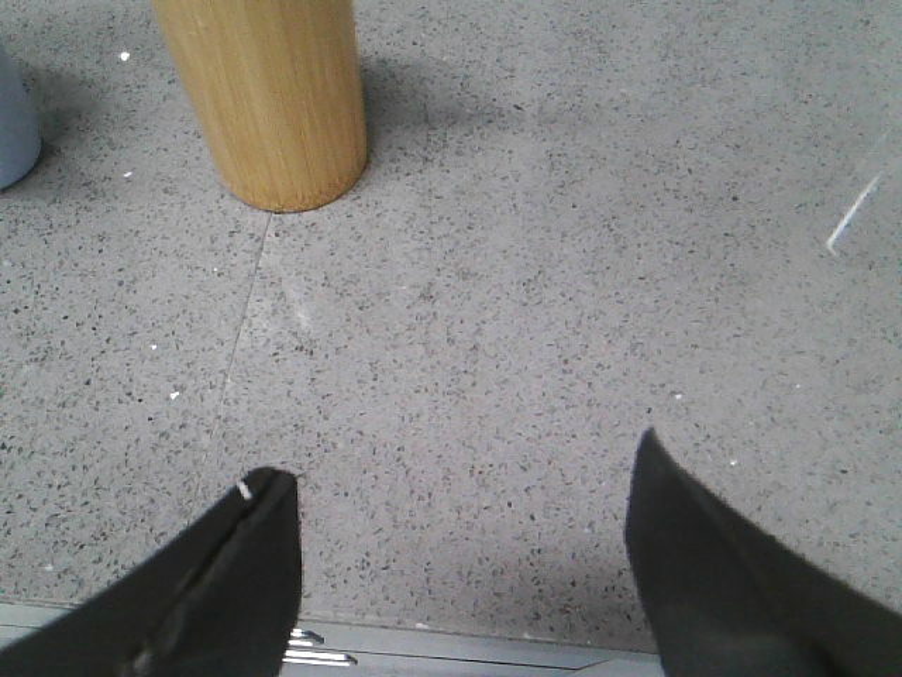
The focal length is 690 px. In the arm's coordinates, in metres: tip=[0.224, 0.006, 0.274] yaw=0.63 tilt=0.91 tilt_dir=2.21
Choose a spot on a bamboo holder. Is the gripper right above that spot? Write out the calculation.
Bamboo holder: at (268, 66)
Spot straight below the gripper: (471, 642)
Gap right in the picture ≈ -0.073 m
Gap up in the picture ≈ 0.195 m
Picture right, in the arm's axes = (cos(yaw), sin(yaw)) = (cos(0.63), sin(0.63)) = (0.808, 0.589)
Picture up, in the arm's axes = (-sin(yaw), cos(yaw)) = (-0.589, 0.808)
Move = gap right · picture right + gap up · picture up = -0.073 · (0.808, 0.589) + 0.195 · (-0.589, 0.808) = (-0.174, 0.115) m
Goal = tip + move = (0.224, 0.006) + (-0.174, 0.115) = (0.050, 0.121) m
Distance to move = √((-0.174)² + 0.115²) = 0.209 m
Lined up (within 0.02 m)? 0.209 ≥ 0.02, so no
